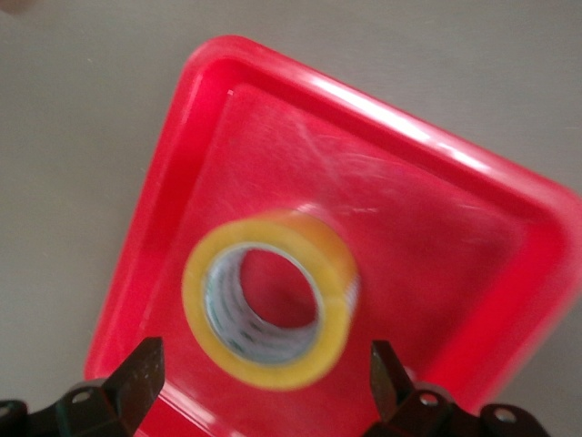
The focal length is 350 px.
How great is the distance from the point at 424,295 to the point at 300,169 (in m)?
0.118

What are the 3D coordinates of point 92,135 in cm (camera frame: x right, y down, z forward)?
(-17.2, -7.2, 29.9)

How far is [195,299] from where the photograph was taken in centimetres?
23.5

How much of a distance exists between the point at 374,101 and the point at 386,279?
116 millimetres

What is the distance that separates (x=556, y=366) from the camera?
21.5 centimetres

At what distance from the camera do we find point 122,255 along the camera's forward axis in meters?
0.273

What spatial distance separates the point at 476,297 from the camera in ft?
0.726

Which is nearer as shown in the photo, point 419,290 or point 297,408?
point 419,290

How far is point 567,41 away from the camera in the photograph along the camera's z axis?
187 mm

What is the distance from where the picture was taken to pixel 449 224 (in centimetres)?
21.8

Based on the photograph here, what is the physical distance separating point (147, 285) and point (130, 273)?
0.080 ft

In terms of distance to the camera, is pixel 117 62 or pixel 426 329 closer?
pixel 426 329

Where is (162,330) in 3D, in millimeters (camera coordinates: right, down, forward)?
(-116, 98, 309)

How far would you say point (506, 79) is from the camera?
0.198 m

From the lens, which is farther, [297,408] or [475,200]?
[297,408]

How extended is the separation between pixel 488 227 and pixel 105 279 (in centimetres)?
31.5

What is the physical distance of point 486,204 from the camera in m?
0.208

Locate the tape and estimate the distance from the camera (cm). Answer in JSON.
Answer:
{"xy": [270, 297], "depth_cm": 27.0}
